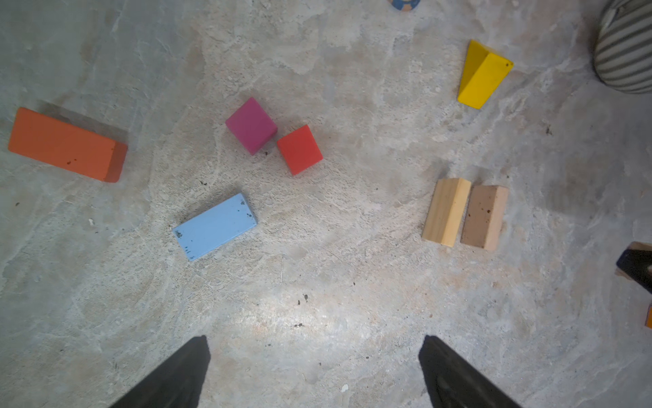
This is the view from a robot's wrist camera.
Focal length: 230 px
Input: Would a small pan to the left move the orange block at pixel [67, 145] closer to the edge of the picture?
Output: no
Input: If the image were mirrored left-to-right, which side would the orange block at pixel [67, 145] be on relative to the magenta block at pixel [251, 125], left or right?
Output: right
